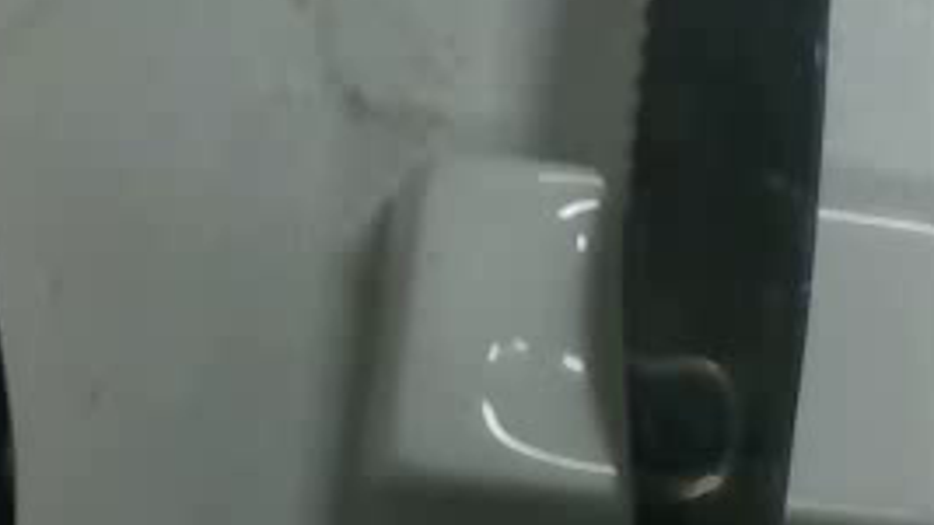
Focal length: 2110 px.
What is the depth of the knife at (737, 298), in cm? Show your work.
Real size ≈ 1.6 cm
Opposite edges: (624, 288), (805, 304)
Apparent size = √((805 - 624)² + (304 - 288)²) = 182 px
Distance = focal length · real size / apparent size = 2110 · 1.6 / 182 = 18.5 cm
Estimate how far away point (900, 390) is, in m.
0.187
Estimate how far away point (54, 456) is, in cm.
20.0
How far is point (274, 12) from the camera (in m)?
0.206
